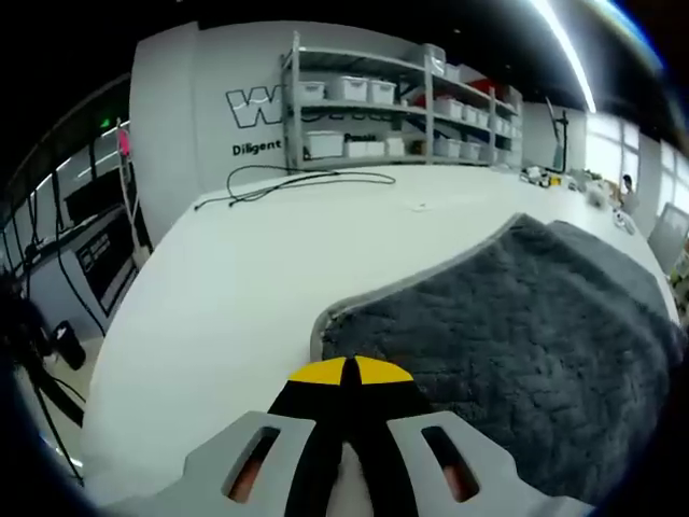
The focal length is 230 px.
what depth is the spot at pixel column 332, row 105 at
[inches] That's 67.4 in.
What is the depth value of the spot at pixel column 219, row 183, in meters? 2.118 m or so.
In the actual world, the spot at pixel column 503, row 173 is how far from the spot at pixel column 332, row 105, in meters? ~1.521 m
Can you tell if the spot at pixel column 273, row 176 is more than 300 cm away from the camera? no
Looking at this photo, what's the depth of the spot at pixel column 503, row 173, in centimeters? Roughly 106.2 cm from the viewpoint.
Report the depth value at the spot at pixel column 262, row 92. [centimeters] The spot at pixel column 262, row 92 sits about 187.7 cm away.
